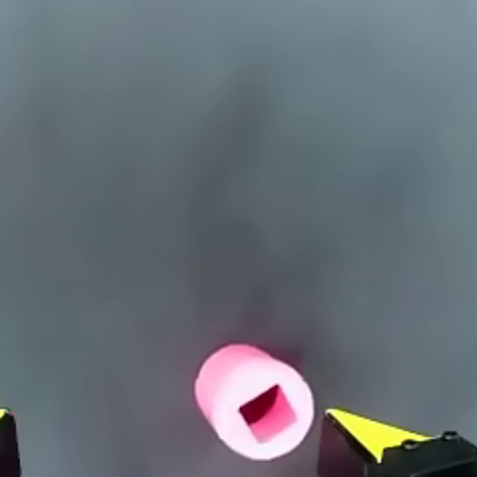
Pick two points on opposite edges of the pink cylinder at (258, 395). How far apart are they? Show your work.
Real span ≈ 3.4 cm
Endpoints: (218, 436), (289, 365)
Span in the image = √((289 - 218)² + (436 - 365)²) = 100 px
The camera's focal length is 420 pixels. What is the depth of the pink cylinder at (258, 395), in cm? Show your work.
Distance = focal length × real span / span in the image = 420 × 3.4 / 100 = 14.3 cm
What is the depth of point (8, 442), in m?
0.098
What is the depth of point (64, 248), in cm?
18.9
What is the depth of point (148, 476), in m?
0.182
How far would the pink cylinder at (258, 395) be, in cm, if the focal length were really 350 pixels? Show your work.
Distance = focal length × real span / span in the image = 350 × 3.4 / 100 = 11.9 cm
